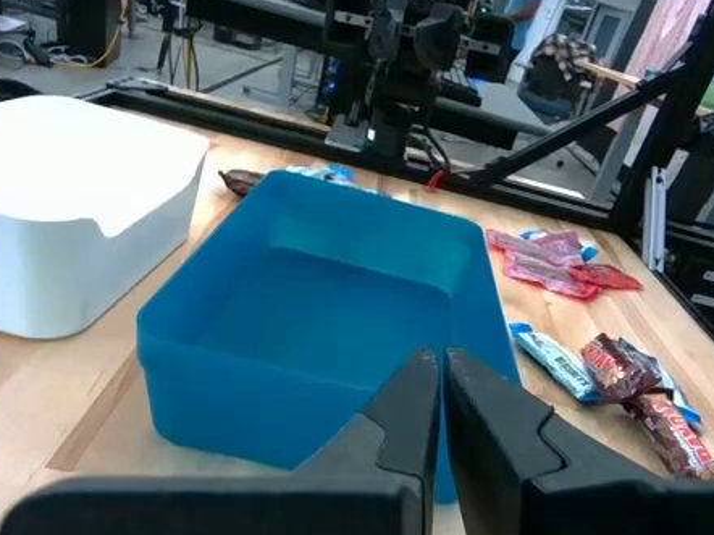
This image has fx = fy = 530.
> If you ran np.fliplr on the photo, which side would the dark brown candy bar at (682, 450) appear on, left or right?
left
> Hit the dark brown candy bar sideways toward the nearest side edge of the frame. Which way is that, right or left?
right
